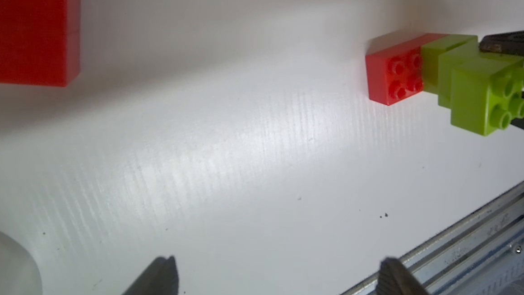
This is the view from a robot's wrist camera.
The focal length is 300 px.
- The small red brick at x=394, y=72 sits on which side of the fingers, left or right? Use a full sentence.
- The small red brick at x=394, y=72 lies to the gripper's right.
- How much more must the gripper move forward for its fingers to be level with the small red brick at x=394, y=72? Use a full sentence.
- The along-axis distance from the fingertips to the small red brick at x=394, y=72 works out to 4.8 in.
